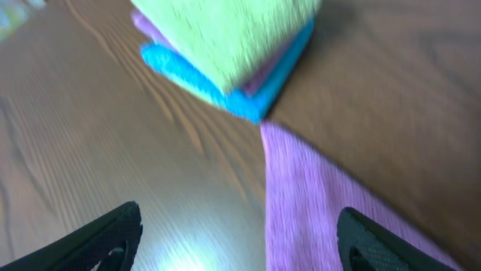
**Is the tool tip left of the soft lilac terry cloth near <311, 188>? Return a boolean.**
True

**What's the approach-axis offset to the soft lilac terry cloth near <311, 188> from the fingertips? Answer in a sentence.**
Looking down the gripper's axis, the fingertips are behind the soft lilac terry cloth near <311, 188> by 106 millimetres.

